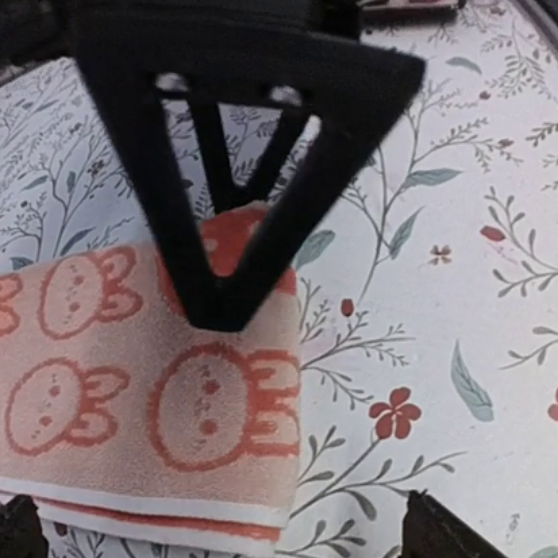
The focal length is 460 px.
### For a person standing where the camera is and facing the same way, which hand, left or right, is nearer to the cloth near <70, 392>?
Left.

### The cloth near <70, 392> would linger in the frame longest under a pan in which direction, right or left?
Left.

